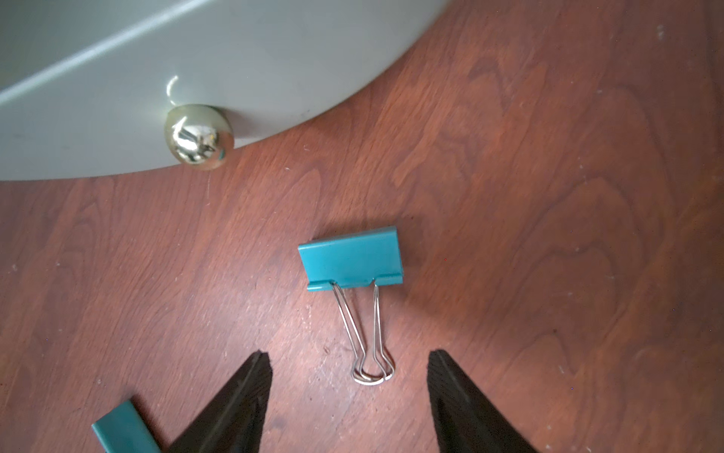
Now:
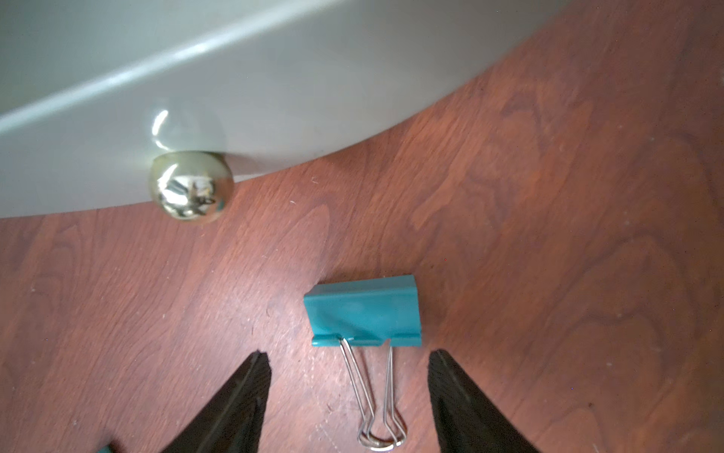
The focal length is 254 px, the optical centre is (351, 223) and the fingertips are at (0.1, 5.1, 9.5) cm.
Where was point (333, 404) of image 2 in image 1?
[329, 347]
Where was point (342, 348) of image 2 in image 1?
[335, 294]
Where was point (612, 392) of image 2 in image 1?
[574, 317]
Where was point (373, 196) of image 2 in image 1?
[358, 159]
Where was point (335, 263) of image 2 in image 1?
[326, 220]
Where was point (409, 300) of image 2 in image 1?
[391, 243]
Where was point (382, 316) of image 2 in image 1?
[368, 259]
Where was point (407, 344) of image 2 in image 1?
[390, 282]
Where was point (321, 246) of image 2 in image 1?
[313, 206]
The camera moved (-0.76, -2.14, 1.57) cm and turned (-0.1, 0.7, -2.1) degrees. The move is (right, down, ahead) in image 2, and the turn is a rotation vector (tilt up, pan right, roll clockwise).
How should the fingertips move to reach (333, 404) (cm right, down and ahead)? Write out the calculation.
Same point in image 1: (329, 347)
Lens distortion: small
Without the rotation = (329, 347) rotated by (0.1, -0.7, 2.1) degrees = (321, 346)
Shift in y = 346 − 404 = -58 px
Pixels from centre = 346 − 223 = 123 px
Depth = (focal length × move down − pixels from centre × move ahead) / shift = (254 × (-2.14) − 123 × 1.57) / (-58) = (-543.56 − 193.11) / (-58) = -736.67 / (-58) = 12.7 cm
Right of the camera ≈ -0.9 cm
Down from the camera ≈ 8.4 cm
From the fingertips = (right, down, depth) − fingertips = (-0.9, 8.4, 12.7) − (0.1, 5.1, 9.5) = (-1.0, 3.3, 3.2) cm
Between the fingers? no
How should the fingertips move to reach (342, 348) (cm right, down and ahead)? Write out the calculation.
Same point in image 1: (335, 294)
Lens distortion: small
Without the rotation = (335, 294) rotated by (0.1, -0.7, 2.1) degrees = (329, 293)
Shift in y = 293 − 348 = -55 px
Pixels from centre = 293 − 223 = 70 px
Depth = (focal length × move down − pixels from centre × move ahead) / shift = (254 × (-2.14) − 70 × 1.57) / (-55) = (-543.56 − 109.9) / (-55) = -653.46 / (-55) = 11.9 cm
Right of the camera ≈ -0.4 cm
Down from the camera ≈ 5.5 cm
From the fingertips = (right, down, depth) − fingertips = (-0.4, 5.5, 11.9) − (0.1, 5.1, 9.5) = (-0.5, 0.4, 2.4) cm
Between the fingers? no
